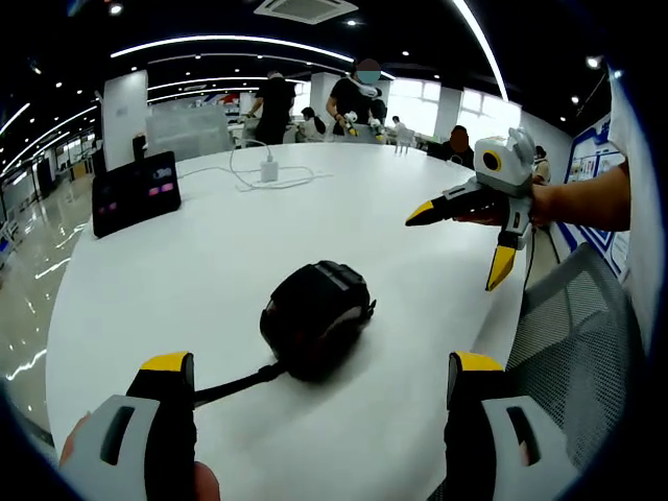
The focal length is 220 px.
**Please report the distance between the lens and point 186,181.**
That's 56.0 centimeters.

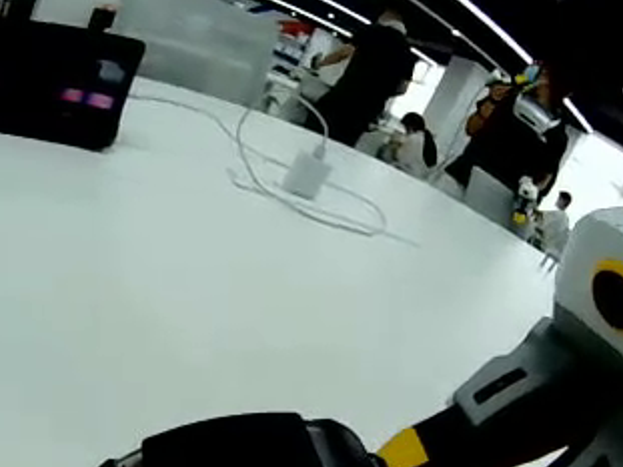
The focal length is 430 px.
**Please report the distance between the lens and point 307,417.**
That's 21.4 centimeters.

